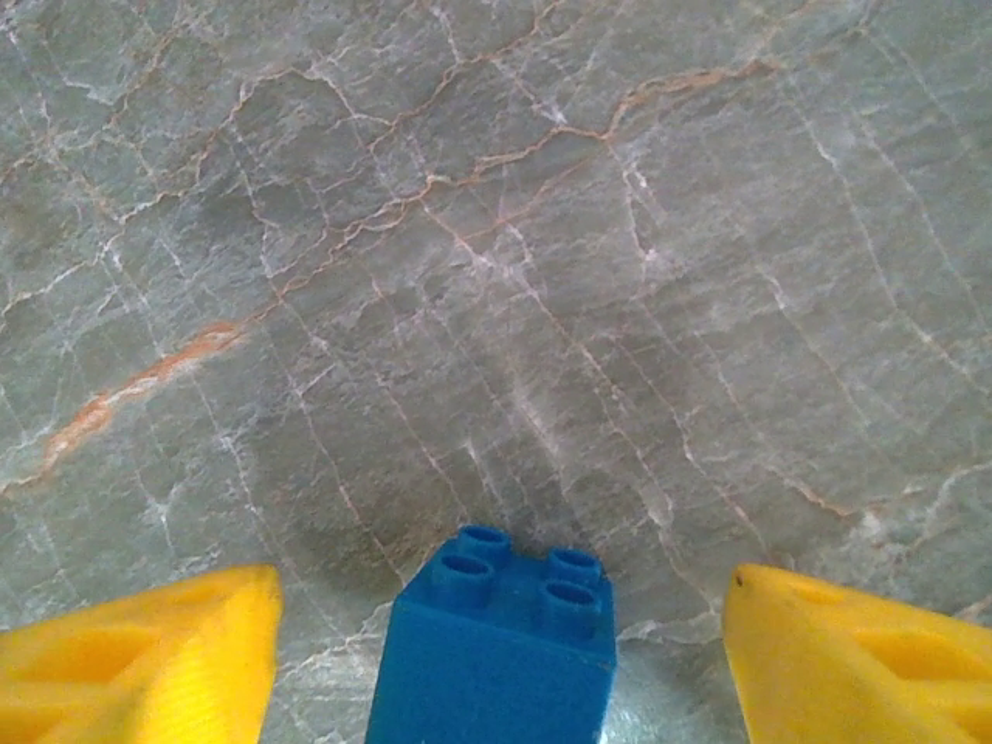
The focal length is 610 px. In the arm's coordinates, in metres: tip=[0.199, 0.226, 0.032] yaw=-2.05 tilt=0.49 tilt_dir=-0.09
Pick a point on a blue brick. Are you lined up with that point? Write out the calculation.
Blue brick: at (496, 675)
Spot straight below the gripper: (504, 594)
Offset right in the image: about 0.001 m
Offset up in the image: about -0.006 m
Image right, in the arm's axes = (cos(yaw), sin(yaw)) = (cos(-2.05), sin(-2.05)) = (-0.461, -0.887)
Image up, in the arm's axes = (-sin(yaw), cos(yaw)) = (0.887, -0.461)
Move = offset right * image right + offset up * image up = 0.001 * (-0.461, -0.887) + (-0.006) * (0.887, -0.461) = (-0.006, 0.002) m
New position = tip + move = (0.199, 0.226) + (-0.006, 0.002) = (0.193, 0.228) m
Length of the move = sqrt((-0.006)^2 + 0.002^2) = 0.006 m
Lined up (within 0.02 m)? 0.006 < 0.02, so yes
